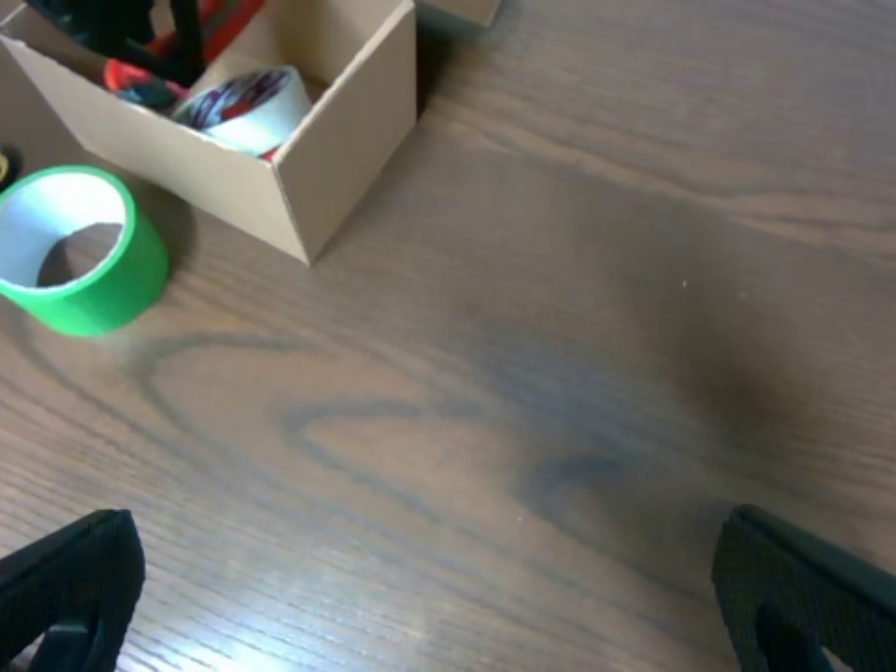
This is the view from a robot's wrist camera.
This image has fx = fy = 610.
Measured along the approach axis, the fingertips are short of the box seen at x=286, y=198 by 242 millimetres.
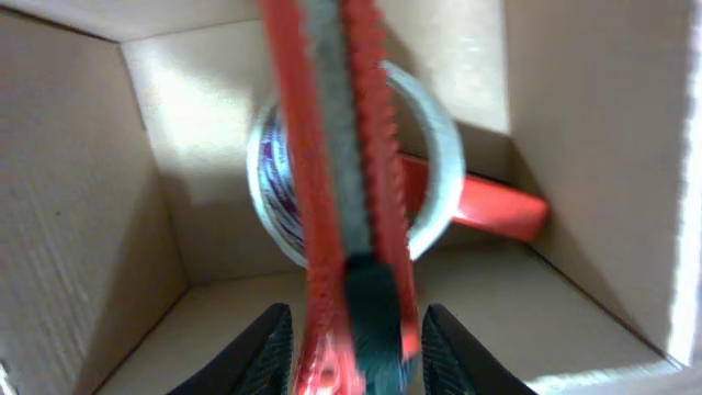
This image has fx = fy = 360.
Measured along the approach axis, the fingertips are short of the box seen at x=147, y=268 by 62 millimetres.
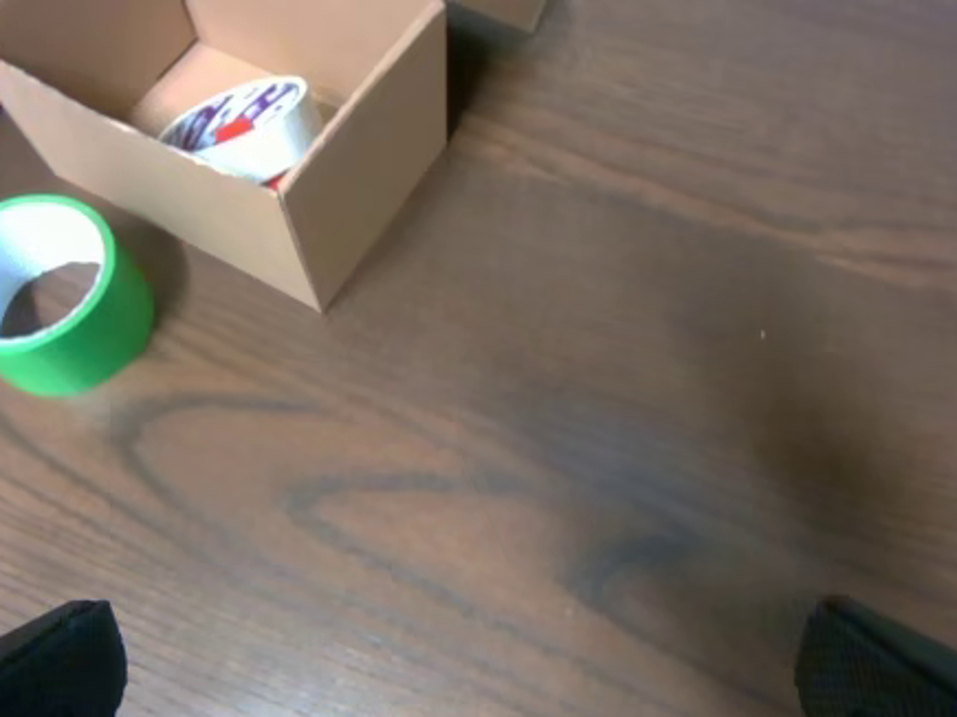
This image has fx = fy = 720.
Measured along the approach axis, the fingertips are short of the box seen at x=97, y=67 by 366 millimetres.
